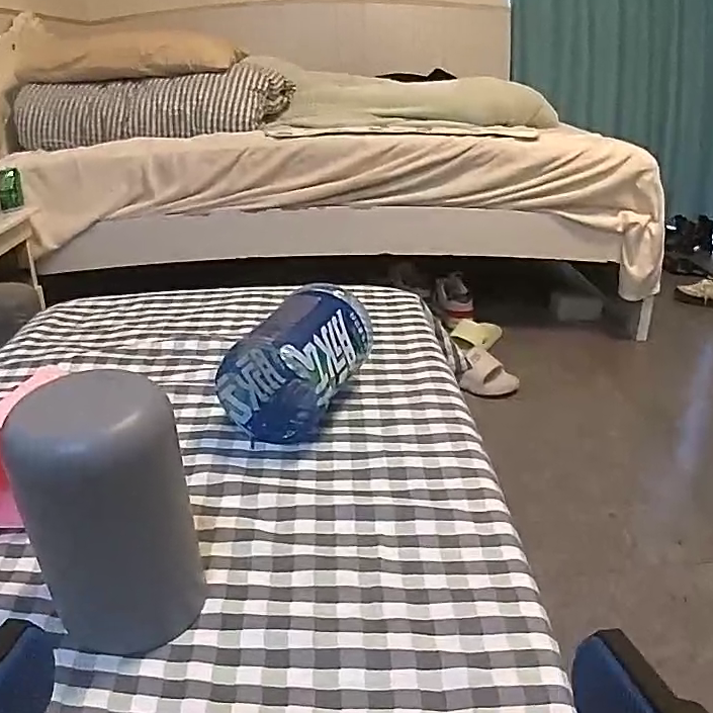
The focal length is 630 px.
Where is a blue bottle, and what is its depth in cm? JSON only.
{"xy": [279, 377], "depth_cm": 35.1}
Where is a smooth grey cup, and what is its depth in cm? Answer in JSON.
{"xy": [89, 446], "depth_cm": 20.2}
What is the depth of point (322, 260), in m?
1.954
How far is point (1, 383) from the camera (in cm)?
46.3
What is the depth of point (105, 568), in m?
0.222
